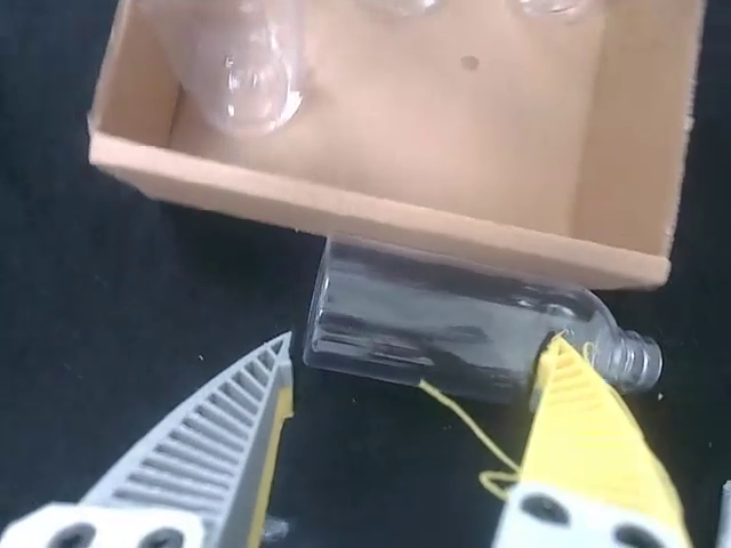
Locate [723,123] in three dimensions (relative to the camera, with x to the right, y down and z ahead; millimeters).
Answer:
(146, -56, 204)

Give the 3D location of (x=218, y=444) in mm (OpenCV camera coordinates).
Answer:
(-24, 32, 95)

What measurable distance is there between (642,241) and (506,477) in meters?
0.091

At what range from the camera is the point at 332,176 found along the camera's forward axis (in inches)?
7.39

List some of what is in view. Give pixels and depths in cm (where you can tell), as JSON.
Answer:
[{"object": "uncapped bottle", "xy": [457, 331]}, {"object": "cardboard box", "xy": [377, 218], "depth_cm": 13.1}]

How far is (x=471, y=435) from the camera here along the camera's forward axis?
0.611 ft

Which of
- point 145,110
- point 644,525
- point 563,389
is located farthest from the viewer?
point 145,110

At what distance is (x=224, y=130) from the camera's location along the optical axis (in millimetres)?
186

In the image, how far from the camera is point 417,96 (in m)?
0.190

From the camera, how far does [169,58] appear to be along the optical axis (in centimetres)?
16.9

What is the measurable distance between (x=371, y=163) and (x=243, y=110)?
0.161 ft

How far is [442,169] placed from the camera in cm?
19.0

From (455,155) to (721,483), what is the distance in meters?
0.157

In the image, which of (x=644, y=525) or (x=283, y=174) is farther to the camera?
(x=283, y=174)

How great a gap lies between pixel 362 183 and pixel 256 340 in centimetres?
6.8

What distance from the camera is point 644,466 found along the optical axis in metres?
0.087

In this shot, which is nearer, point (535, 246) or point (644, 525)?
point (644, 525)

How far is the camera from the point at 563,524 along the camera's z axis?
73 mm
